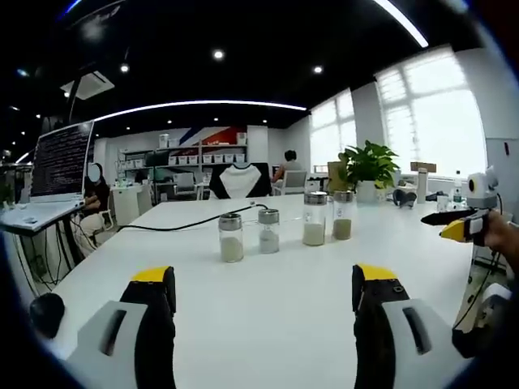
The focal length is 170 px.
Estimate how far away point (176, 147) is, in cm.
455.3
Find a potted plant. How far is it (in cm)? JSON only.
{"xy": [366, 169], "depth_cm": 83.6}
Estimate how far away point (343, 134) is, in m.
3.091
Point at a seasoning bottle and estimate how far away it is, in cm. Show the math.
Position in the image: (229, 222)
Edge pixels: (220, 238), (242, 237)
Span in the image = √((242 − 220)² + (238 − 237)²) = 22 px
True span ≈ 4.1 cm
Depth = focal length × true span ÷ span in the image = 170 × 4.1 ÷ 22 = 31.7 cm
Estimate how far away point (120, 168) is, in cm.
383.1
